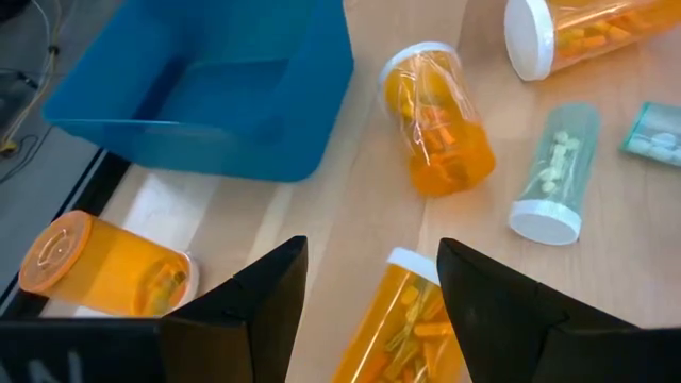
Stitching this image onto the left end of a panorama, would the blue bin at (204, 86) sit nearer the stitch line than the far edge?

no

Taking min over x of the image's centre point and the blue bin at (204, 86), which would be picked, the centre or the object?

the object

